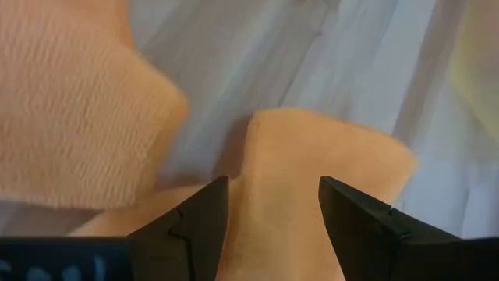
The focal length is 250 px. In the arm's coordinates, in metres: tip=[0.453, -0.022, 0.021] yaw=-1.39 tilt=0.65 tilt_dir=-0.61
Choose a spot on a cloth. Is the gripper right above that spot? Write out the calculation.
Cloth: at (304, 145)
Going straight down, the gripper lands at: (253, 182)
Gap right in the image ≈ 0.031 m
Gap up in the image ≈ 0.020 m
Image right, in the arm's axes = (cos(yaw), sin(yaw)) = (cos(-1.39), sin(-1.39)) = (0.180, -0.984)
Image up, in the arm's axes = (-sin(yaw), cos(yaw)) = (0.984, 0.180)
Move = gap right × image right + gap up × image up = 0.031 × (0.180, -0.984) + 0.020 × (0.984, 0.180) = (0.025, -0.027) m
Goal = tip + move = (0.453, -0.022) + (0.025, -0.027) = (0.478, -0.049) m
Length of the move = √(0.025² + (-0.027)²) = 0.037 m
Lined up (within 0.02 m)? 0.037 ≥ 0.02, so no
